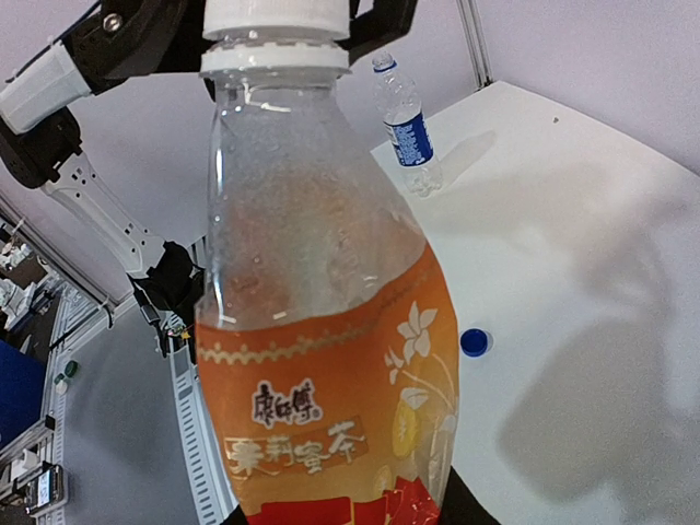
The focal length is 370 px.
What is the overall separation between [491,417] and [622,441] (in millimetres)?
142

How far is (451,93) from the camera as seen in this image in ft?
2.635

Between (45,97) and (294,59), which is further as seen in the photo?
(45,97)

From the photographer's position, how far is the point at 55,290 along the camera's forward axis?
37.44 inches

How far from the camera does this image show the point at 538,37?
56.3 centimetres

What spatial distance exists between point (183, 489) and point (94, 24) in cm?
51.7

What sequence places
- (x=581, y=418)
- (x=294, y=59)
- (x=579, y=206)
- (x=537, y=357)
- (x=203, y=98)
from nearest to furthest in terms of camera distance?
(x=294, y=59) → (x=581, y=418) → (x=537, y=357) → (x=579, y=206) → (x=203, y=98)

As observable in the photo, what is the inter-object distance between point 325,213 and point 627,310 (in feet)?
1.404

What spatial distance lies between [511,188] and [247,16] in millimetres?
541

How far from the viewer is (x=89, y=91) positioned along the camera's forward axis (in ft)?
0.716

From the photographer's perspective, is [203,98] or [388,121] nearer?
[388,121]

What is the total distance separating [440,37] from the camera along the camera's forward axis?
70.7 centimetres

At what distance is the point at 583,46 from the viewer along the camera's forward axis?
0.482 meters

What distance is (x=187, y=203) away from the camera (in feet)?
2.321

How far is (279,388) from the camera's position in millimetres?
50

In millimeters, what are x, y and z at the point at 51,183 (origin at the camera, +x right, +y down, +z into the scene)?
(-353, -92, 334)

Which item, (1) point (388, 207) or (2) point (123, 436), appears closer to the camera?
(1) point (388, 207)

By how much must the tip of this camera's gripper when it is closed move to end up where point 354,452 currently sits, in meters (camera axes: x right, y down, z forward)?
(-0.001, -0.024, -0.042)

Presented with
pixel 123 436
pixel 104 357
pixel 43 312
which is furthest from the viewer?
pixel 43 312

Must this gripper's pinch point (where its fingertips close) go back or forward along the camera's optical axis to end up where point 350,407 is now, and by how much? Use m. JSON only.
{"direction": "back", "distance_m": 0.041}

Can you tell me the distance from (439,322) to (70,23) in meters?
0.709

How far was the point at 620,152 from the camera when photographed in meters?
0.481

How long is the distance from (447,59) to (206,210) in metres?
0.631

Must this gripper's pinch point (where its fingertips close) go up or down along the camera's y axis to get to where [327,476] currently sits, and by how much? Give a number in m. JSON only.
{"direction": "up", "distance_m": 0.020}

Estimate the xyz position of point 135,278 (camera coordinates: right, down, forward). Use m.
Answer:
(-0.311, 0.025, 0.475)

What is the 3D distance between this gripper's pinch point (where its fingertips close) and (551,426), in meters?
0.310

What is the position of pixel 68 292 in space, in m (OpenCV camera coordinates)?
(-0.855, 0.095, 0.899)
